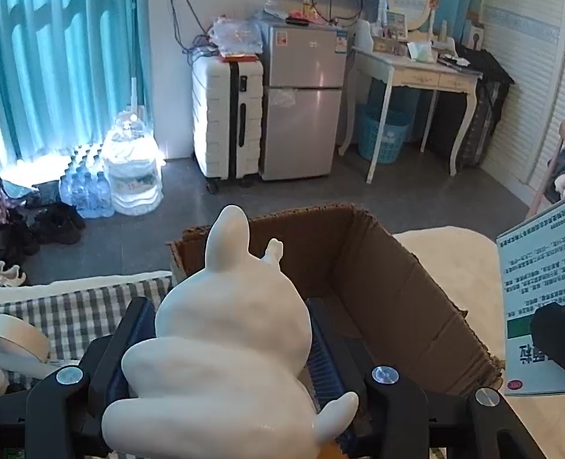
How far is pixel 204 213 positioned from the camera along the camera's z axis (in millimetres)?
1627

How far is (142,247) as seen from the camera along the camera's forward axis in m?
1.40

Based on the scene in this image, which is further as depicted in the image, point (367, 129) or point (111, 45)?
point (367, 129)

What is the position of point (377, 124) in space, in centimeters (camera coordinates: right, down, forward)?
(55.2, -58.0, 195.7)

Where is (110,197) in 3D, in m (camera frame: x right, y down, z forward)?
(-0.753, -0.139, 1.473)

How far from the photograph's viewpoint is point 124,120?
4.581 ft

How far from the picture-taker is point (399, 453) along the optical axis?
0.06 metres

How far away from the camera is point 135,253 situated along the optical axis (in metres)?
1.37

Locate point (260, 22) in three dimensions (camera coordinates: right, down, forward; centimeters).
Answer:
(-7.4, -95.5, 150.0)

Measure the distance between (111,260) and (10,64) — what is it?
123.5 centimetres

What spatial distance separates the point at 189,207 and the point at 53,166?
0.88 metres

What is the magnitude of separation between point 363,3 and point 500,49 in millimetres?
1063

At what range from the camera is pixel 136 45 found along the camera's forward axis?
1599 millimetres

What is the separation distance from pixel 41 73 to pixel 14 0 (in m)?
0.45

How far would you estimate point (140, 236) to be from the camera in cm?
145.2

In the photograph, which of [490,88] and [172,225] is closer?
[172,225]

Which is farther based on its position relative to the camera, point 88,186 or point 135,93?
point 135,93

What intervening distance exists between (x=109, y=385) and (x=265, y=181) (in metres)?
1.83

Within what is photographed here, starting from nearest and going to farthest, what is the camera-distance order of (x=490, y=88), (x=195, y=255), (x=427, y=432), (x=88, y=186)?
(x=427, y=432) → (x=195, y=255) → (x=88, y=186) → (x=490, y=88)

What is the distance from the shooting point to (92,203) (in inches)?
57.26

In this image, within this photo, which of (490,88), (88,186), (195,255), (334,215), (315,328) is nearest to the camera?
(315,328)

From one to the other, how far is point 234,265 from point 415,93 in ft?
8.11

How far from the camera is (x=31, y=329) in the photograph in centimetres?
32.1
